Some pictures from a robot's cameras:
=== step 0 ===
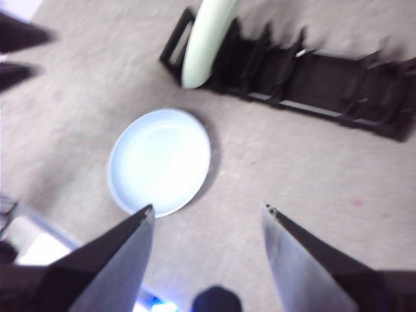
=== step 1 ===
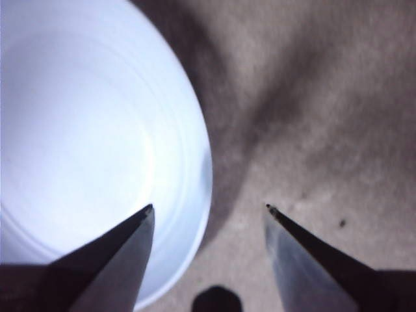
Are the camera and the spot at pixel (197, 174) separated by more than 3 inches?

yes

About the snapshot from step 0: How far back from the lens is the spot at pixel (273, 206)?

17.6 inches

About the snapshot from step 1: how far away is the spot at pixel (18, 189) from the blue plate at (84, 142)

2.7 inches

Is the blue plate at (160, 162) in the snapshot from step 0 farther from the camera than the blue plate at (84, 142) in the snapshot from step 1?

yes

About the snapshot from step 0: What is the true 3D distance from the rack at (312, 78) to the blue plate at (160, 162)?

11.8 inches

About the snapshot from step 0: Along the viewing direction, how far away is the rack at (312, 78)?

19.1 inches

